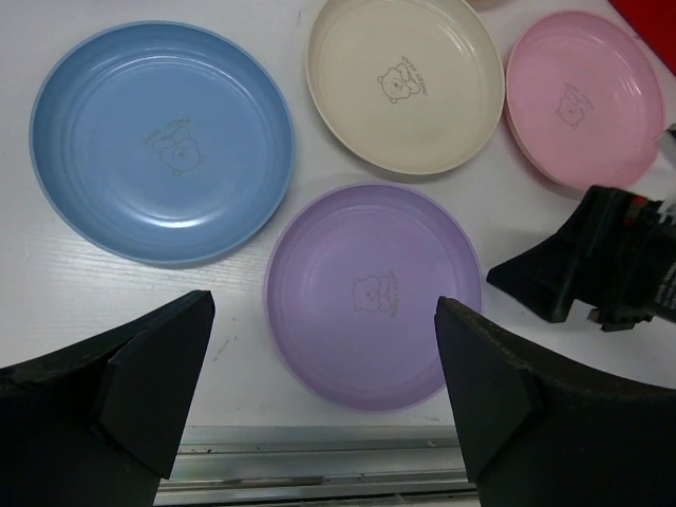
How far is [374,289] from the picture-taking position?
0.38 metres

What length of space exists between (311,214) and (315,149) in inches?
2.43

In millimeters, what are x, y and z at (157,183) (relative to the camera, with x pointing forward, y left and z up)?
(341, 149, 61)

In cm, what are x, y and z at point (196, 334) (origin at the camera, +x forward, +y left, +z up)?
(13.7, 4.7, -2.5)

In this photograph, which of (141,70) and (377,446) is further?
(377,446)

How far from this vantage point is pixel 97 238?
0.31 meters

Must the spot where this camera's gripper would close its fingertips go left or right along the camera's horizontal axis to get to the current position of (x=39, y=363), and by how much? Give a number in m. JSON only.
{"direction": "left", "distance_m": 0.053}

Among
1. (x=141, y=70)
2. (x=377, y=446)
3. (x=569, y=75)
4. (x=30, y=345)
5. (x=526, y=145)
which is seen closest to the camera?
(x=30, y=345)

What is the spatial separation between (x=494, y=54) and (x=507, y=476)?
0.43m

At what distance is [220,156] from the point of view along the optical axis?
0.35 m

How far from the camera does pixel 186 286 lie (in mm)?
342

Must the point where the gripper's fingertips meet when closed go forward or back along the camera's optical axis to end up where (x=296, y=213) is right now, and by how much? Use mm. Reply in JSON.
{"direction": "forward", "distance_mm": 220}

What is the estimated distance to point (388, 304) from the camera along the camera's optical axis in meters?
0.38

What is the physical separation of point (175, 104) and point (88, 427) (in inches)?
12.95

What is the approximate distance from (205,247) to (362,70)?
8.80 inches

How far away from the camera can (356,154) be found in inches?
14.69

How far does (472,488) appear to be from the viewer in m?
0.11

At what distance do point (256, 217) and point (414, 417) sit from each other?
9.07 inches

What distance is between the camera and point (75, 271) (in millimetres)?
324

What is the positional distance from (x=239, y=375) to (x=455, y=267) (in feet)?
0.73

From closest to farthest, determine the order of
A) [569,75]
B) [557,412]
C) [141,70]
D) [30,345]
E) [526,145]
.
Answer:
1. [557,412]
2. [30,345]
3. [141,70]
4. [526,145]
5. [569,75]

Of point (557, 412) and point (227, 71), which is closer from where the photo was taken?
point (557, 412)

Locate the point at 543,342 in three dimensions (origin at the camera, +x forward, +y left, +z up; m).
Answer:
(0.416, -0.208, -0.086)

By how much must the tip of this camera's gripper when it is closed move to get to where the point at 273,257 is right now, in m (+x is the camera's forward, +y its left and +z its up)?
(0.205, 0.049, 0.017)

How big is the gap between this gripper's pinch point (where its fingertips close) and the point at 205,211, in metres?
0.23

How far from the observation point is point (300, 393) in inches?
14.07

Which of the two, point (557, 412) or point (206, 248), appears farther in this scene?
point (206, 248)
